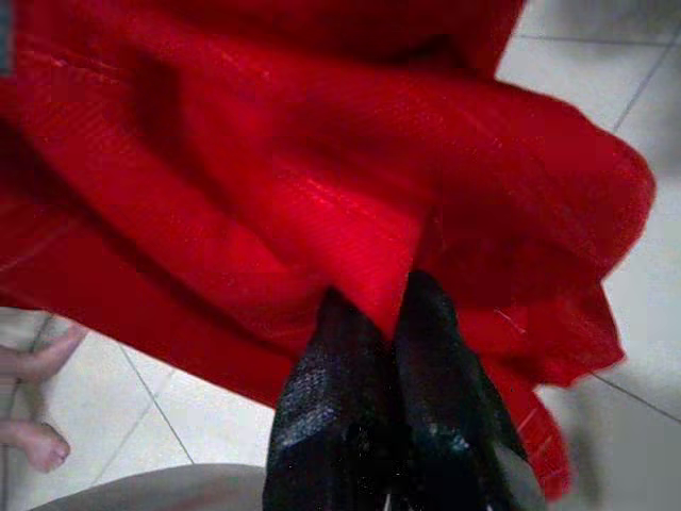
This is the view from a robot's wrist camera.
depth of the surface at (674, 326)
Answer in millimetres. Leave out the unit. 566
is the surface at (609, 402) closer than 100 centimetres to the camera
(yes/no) yes
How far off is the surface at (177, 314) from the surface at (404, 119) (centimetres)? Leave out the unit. 7.0
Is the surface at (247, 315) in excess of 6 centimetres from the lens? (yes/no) yes
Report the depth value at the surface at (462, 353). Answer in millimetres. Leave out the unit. 63
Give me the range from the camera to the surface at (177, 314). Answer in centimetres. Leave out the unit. 10.2
